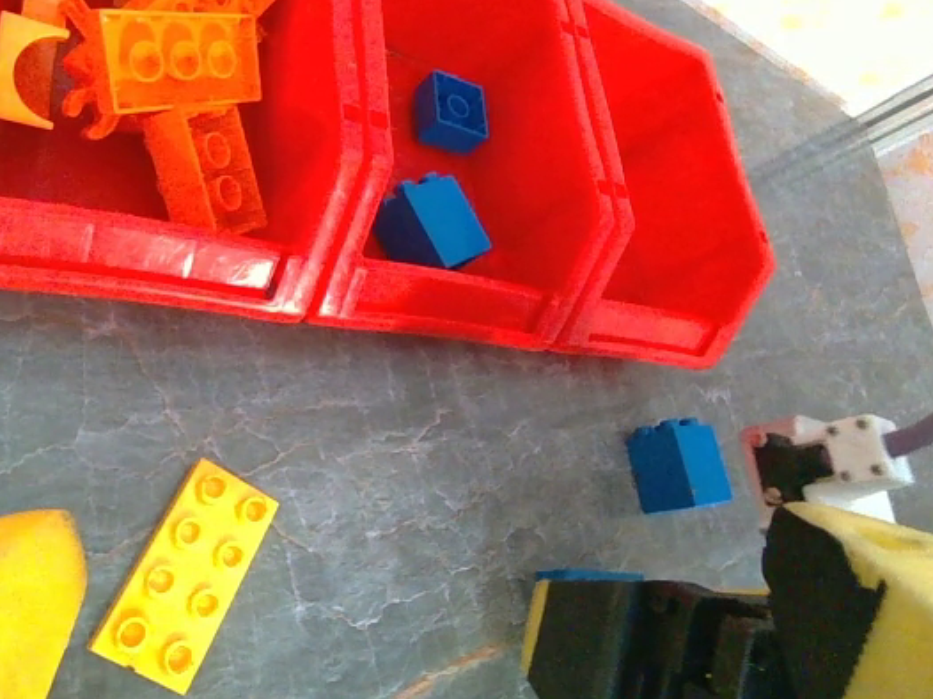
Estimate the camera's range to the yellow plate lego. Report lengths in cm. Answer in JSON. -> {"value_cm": 22.0}
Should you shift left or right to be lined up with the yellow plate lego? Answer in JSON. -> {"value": "left"}
